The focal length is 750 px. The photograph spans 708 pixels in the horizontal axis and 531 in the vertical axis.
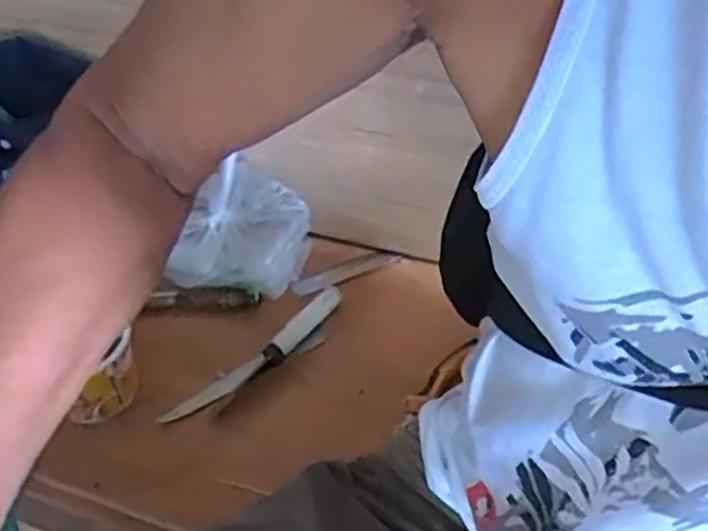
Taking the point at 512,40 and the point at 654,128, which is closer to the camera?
the point at 654,128

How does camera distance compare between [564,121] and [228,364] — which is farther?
[228,364]

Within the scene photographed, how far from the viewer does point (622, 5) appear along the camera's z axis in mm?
177

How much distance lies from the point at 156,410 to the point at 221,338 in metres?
0.098

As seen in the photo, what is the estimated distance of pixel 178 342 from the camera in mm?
735

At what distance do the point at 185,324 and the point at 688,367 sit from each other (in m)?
0.590

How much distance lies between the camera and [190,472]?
2.139ft

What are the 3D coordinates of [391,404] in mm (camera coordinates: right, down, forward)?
(34, 126, 676)

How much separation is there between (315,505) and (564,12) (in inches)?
14.18

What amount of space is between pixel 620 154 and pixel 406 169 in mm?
562

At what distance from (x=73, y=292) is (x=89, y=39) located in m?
0.617

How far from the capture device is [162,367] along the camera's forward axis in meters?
0.720

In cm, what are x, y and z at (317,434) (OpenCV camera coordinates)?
(-3.2, 15.1, 66.7)

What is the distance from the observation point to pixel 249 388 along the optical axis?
2.295 feet

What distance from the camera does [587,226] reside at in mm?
213

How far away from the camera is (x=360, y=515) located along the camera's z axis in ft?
1.515

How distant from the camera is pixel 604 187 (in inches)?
8.07

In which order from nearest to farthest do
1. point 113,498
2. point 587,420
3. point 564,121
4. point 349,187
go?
1. point 564,121
2. point 587,420
3. point 113,498
4. point 349,187

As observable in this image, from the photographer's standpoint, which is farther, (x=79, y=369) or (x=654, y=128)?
(x=79, y=369)

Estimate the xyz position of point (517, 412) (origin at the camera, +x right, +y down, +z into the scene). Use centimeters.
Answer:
(7.9, 7.1, 36.1)

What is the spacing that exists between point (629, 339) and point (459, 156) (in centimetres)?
53.9

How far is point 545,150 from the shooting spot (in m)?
0.208

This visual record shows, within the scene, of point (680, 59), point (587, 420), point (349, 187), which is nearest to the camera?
point (680, 59)
